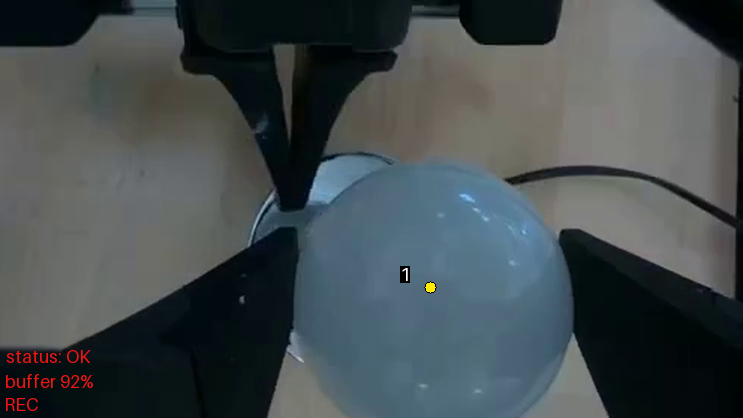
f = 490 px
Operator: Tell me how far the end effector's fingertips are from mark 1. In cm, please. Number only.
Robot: 1.7
